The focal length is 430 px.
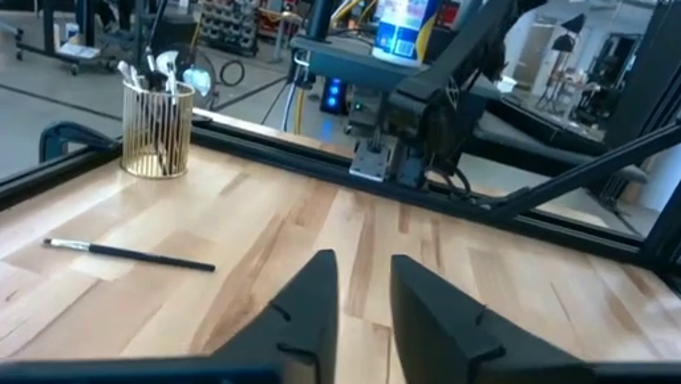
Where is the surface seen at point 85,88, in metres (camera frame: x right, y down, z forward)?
(-2.033, -0.825, 3.364)

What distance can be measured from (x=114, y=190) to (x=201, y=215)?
0.329ft

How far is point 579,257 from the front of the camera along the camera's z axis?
0.582m

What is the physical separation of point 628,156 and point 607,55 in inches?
166.07

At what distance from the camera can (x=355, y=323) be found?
353mm

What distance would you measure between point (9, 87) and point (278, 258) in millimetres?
3557

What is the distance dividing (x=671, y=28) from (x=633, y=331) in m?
3.875

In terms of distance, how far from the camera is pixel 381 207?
0.576m

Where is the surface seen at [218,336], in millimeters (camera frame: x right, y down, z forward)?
(-88, 104, 304)

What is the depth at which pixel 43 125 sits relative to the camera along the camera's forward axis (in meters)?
2.541

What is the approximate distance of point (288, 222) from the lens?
48.1 cm

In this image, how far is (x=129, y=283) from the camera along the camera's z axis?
330mm

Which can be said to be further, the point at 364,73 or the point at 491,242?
the point at 364,73

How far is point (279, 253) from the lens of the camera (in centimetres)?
42.0

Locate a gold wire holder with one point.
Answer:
(157,126)

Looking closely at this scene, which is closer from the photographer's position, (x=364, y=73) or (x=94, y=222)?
(x=94, y=222)

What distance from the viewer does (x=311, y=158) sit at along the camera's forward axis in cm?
63.1

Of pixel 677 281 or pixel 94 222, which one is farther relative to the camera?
pixel 677 281
